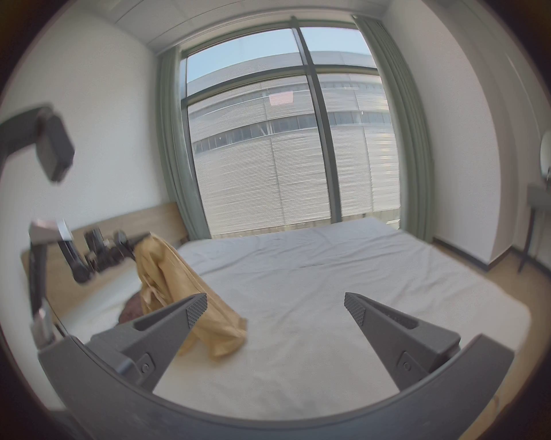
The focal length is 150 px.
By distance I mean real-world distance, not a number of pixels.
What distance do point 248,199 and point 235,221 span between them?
29.0cm

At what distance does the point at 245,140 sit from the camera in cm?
140.5

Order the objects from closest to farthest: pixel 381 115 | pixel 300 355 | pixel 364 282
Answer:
pixel 300 355 → pixel 364 282 → pixel 381 115

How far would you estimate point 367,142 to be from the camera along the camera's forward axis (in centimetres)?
119.9

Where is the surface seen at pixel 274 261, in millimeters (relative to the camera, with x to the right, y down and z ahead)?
(-1, 243, 856)

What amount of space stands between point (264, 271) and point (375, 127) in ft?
5.40

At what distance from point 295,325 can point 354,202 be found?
1281 mm

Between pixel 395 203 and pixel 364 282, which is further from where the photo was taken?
pixel 395 203

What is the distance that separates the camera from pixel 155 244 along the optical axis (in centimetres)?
35.0

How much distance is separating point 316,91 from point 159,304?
1.82 metres

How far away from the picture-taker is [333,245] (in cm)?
90.9

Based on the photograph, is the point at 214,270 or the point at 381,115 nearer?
the point at 214,270

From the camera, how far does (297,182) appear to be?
4.776 ft

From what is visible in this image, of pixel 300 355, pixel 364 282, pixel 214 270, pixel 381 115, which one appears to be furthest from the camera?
pixel 381 115

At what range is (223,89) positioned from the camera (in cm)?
124.9

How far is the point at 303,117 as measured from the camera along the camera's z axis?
130.4 centimetres

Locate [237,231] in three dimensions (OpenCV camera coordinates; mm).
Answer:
(-414, 123, 1610)

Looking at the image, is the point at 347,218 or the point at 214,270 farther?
the point at 347,218

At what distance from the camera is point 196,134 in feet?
4.69

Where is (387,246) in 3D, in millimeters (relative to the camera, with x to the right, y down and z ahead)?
(659, 153, 736)

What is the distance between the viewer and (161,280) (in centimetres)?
34.3

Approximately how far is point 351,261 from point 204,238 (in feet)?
4.75

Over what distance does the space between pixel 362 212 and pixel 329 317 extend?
1240 millimetres
